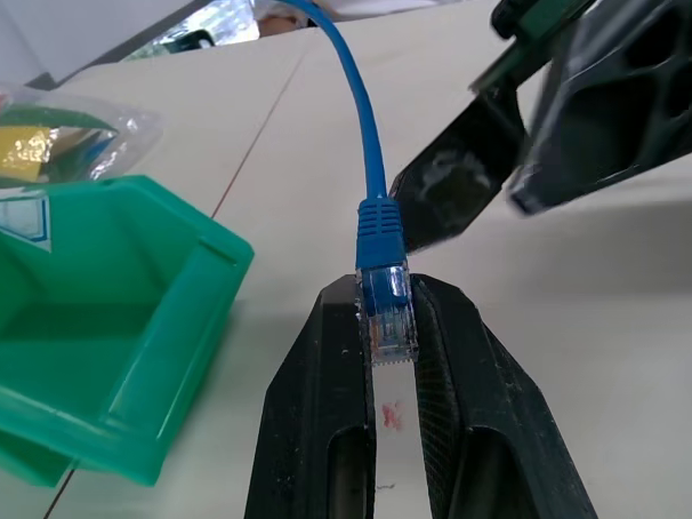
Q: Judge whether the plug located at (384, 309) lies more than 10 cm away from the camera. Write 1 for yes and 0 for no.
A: 0
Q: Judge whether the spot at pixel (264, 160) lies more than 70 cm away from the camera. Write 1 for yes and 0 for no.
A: 0
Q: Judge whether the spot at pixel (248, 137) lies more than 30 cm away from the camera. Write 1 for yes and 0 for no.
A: 1
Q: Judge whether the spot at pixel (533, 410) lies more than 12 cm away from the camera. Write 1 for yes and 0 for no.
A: 0
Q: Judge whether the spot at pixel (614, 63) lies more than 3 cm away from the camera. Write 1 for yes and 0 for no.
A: 1
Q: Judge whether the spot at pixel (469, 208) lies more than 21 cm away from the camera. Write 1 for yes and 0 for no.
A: 0
